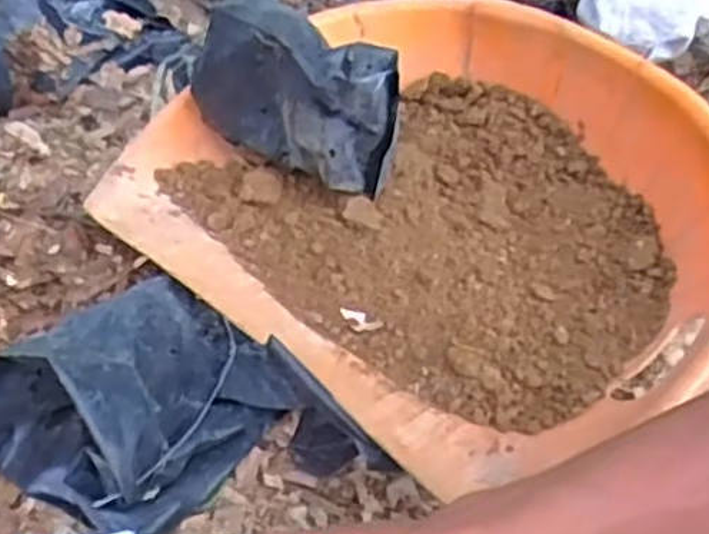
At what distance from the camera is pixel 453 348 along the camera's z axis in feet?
2.030

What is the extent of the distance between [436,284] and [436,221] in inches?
3.05

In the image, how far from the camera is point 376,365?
0.612 meters

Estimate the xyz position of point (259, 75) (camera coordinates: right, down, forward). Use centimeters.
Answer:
(-7.0, -14.0, 69.1)

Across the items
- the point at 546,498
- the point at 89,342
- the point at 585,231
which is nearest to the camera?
the point at 546,498

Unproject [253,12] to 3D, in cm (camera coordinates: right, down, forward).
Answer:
(-7.3, -18.3, 68.1)

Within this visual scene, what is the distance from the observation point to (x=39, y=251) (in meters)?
0.672

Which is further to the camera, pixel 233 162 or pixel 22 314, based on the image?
pixel 233 162

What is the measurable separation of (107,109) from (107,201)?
250 millimetres

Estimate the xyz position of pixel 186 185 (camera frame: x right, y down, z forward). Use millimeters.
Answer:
(-129, -62, 713)

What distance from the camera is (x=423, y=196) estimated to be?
0.745 m

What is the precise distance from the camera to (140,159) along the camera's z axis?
70.7 centimetres

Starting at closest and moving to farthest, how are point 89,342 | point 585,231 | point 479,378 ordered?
point 89,342, point 479,378, point 585,231

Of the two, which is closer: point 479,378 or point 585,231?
point 479,378

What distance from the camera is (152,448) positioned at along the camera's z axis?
52.0 centimetres

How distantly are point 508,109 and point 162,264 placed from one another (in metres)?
0.337

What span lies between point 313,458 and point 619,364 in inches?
8.52

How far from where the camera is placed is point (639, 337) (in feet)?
2.171

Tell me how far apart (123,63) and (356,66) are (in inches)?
13.08

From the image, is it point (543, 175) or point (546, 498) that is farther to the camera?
point (543, 175)

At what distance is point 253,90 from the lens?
0.701 metres

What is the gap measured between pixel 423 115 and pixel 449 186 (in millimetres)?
82

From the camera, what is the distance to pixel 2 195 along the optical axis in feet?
2.471
